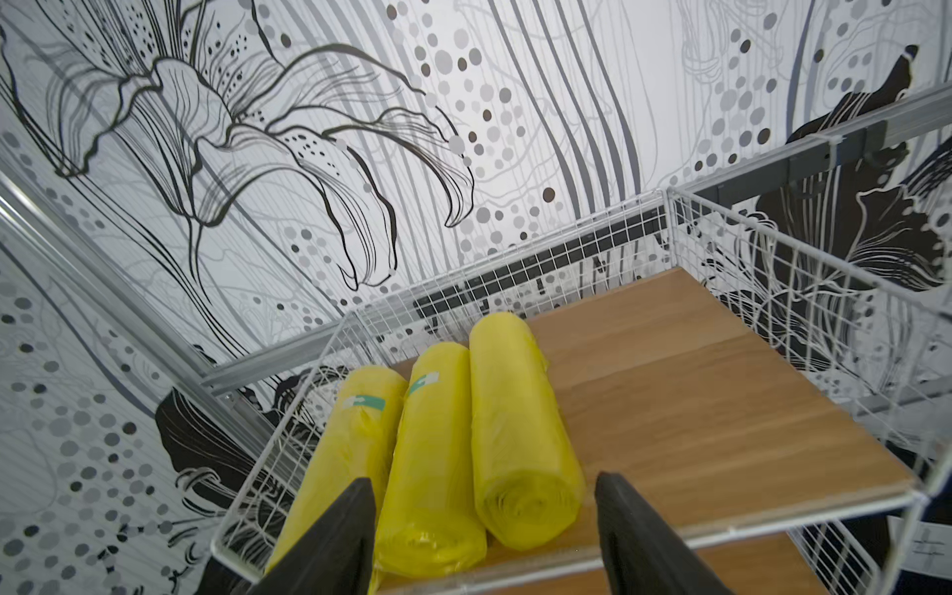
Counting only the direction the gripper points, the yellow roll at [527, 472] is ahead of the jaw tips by 0.036m.
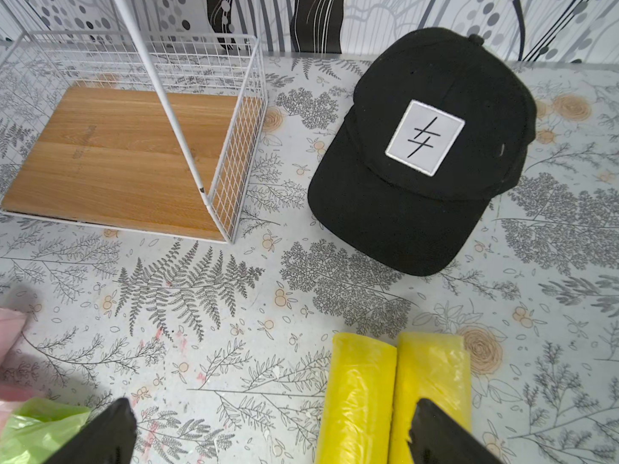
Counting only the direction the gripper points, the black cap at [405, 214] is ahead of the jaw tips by 0.201m.
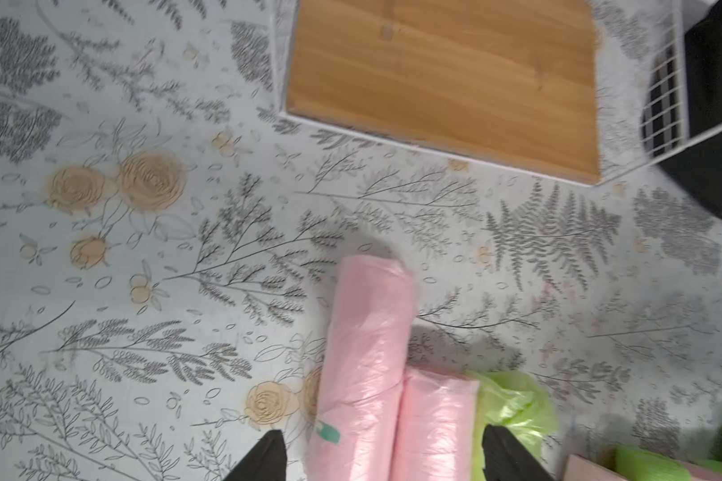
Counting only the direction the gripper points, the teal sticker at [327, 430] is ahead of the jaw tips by 0.057m.
